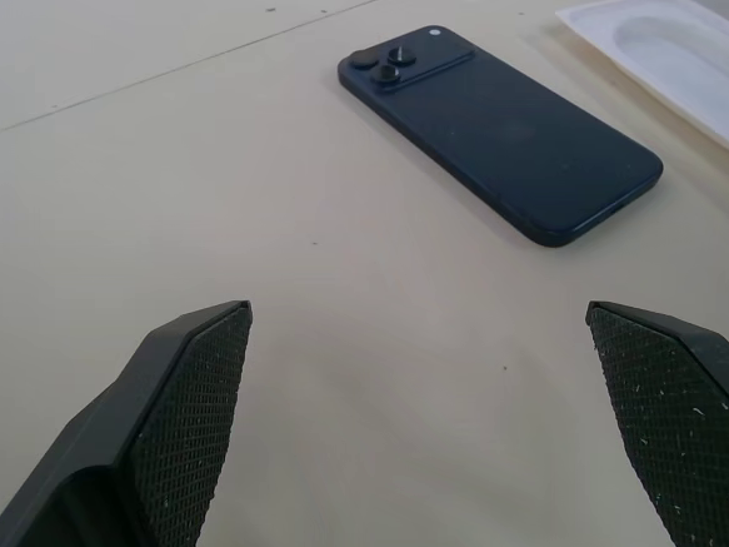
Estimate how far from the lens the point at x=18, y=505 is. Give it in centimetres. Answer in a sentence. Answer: The camera sees the point at x=18, y=505 at a depth of 5.3 centimetres.
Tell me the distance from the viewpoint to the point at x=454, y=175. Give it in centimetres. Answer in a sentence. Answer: The depth of the point at x=454, y=175 is 22.3 centimetres.
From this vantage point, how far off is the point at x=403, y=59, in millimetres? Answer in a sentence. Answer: In this image, the depth of the point at x=403, y=59 is roughly 264 millimetres.
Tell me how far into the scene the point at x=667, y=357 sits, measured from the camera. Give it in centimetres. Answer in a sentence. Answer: The point at x=667, y=357 lies at roughly 7.4 centimetres from the camera.
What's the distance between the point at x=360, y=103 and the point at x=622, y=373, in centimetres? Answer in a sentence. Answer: The estimated distance from the point at x=622, y=373 to the point at x=360, y=103 is 21.5 centimetres.
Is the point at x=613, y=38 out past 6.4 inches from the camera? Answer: yes
